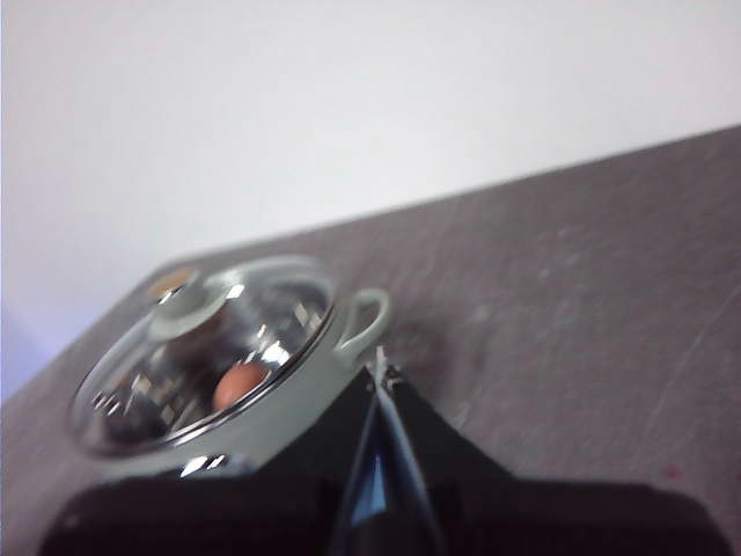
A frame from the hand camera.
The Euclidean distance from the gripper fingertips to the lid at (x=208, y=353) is 406 mm.
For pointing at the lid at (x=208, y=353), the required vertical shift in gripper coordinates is down.
